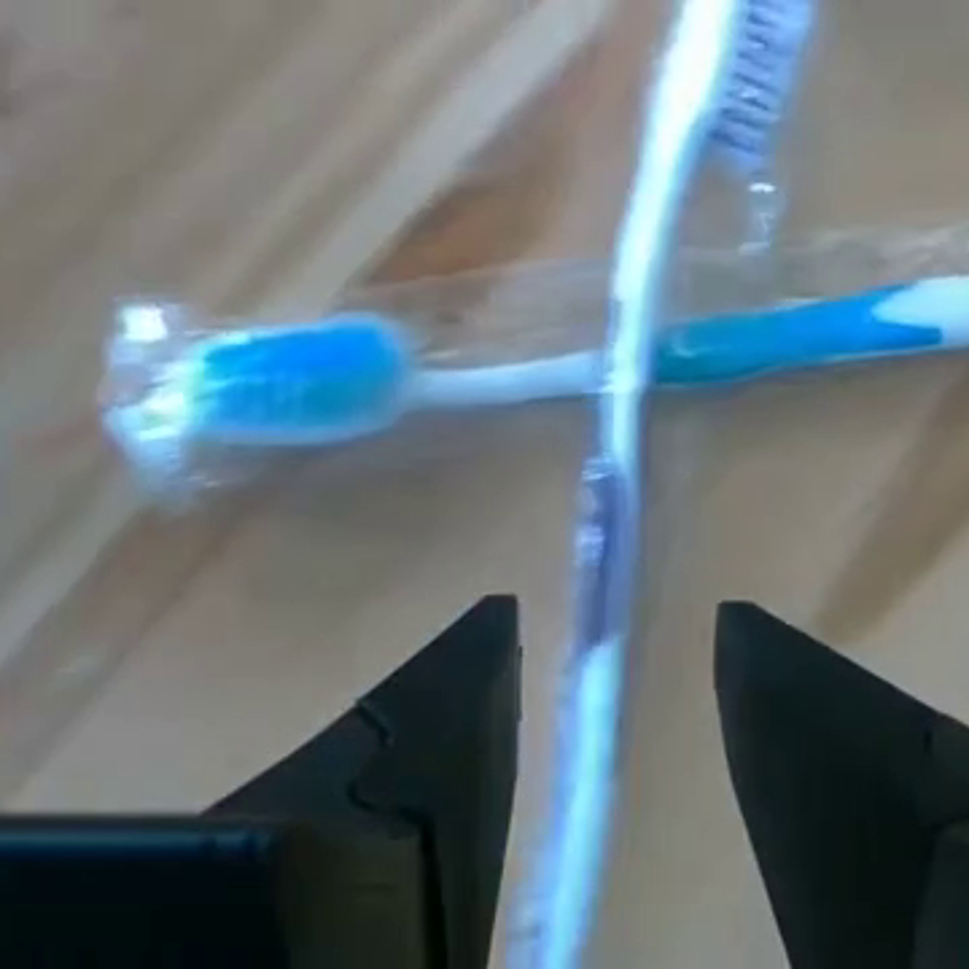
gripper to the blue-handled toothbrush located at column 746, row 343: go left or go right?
right
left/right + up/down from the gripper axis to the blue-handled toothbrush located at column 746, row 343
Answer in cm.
2.5 to the right, 2.9 up
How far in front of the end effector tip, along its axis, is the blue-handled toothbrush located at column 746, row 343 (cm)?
4.9
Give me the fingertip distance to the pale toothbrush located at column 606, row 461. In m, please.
0.044
